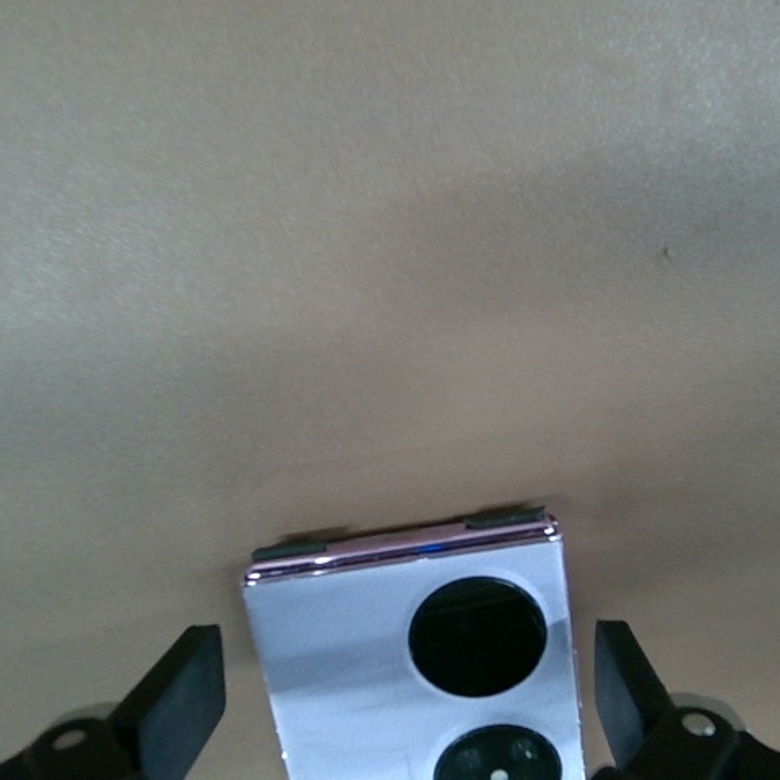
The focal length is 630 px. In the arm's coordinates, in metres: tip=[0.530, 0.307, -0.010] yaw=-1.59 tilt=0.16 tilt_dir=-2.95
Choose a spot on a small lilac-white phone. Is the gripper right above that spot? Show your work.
Small lilac-white phone: pixel (366, 650)
Going straight down, the gripper lands at: (412, 635)
Offset right in the image ≈ -0.010 m
Offset up in the image ≈ 0.006 m, ignoring height (the point only appears below the landing spot because of the viewpoint)
Image right, in the arm's axes = (cos(yaw), sin(yaw)) = (cos(-1.59), sin(-1.59)) = (-0.019, -1.000)
Image up, in the arm's axes = (-sin(yaw), cos(yaw)) = (1.000, -0.019)
Move = offset right × image right + offset up × image up = -0.010 × (-0.019, -1.000) + 0.006 × (1.000, -0.019) = (0.006, 0.010) m
Goal = tip + move = (0.530, 0.307) + (0.006, 0.010) = (0.536, 0.317) m
Distance to move = √(0.006² + 0.010²) = 0.012 m
Lined up (within 0.02 m)? 0.012 < 0.02, so yes
